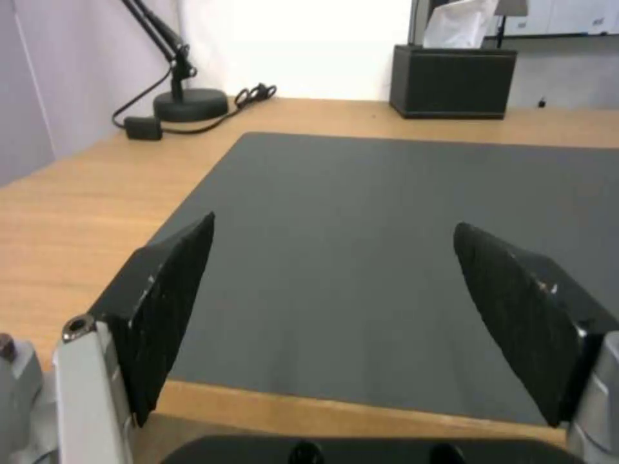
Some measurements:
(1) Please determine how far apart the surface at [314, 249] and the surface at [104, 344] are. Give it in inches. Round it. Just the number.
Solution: 8
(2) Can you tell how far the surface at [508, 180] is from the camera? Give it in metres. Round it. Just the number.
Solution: 0.38
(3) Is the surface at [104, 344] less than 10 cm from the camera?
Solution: Yes.
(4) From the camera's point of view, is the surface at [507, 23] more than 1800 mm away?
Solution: Yes.
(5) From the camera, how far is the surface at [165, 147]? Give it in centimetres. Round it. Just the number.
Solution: 47
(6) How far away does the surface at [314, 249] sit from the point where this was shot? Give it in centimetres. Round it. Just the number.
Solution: 27
